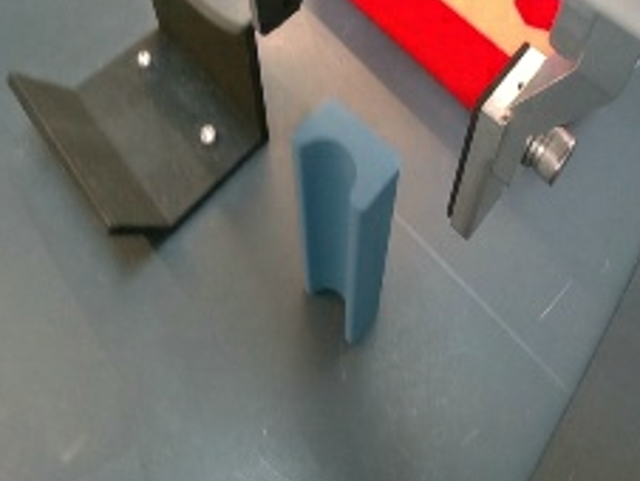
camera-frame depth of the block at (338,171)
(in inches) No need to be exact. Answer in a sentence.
From where the picture was taken, the block at (338,171) is about 7 inches away.
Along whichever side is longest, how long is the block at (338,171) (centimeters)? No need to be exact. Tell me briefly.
Along its longest axis, the block at (338,171) measures 10 centimeters.
